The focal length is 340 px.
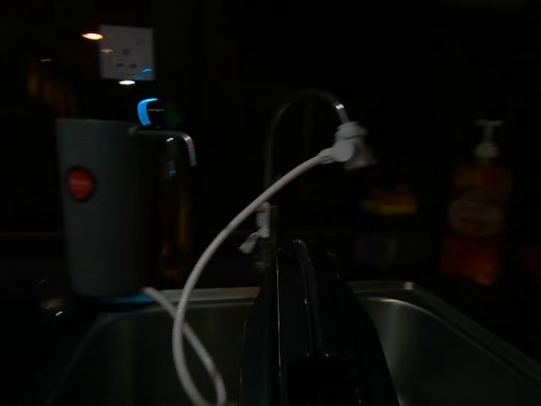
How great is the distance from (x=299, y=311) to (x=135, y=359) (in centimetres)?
50.4

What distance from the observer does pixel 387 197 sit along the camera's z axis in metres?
0.63

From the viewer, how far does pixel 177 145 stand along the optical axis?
529 mm

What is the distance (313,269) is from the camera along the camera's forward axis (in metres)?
0.08

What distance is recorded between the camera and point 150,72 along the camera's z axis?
1.874 ft

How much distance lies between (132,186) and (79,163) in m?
0.07

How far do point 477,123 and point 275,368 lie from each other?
0.63 metres

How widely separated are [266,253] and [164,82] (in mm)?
339

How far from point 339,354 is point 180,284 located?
52.0 cm

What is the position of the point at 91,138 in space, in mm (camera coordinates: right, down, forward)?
(-225, -75, 431)

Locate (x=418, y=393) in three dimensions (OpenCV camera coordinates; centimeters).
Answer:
(23.0, 30.5, 52.4)

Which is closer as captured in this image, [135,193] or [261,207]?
[135,193]

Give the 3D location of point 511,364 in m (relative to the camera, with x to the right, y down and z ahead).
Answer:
(0.296, 0.204, 0.413)

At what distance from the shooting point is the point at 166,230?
1.764 ft

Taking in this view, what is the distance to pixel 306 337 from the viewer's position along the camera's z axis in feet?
0.22

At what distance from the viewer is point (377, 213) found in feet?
2.03

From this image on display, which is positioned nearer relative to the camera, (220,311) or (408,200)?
(220,311)

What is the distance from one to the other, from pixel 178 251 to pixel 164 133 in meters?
0.21

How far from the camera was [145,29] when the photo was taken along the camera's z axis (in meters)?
0.56

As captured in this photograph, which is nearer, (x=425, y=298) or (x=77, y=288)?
(x=77, y=288)

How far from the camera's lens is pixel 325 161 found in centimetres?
44.8
